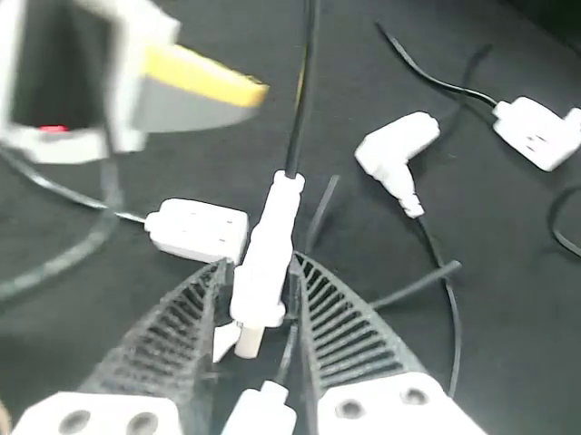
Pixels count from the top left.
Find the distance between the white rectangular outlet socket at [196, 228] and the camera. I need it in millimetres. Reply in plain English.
In this image, the depth of the white rectangular outlet socket at [196, 228] is roughly 233 mm.

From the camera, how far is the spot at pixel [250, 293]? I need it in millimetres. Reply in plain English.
The spot at pixel [250, 293] lies at roughly 125 mm from the camera.

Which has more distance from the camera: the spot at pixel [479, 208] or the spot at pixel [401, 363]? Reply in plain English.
Comparing the spot at pixel [401, 363] with the spot at pixel [479, 208], the object at greater depth is the spot at pixel [479, 208].

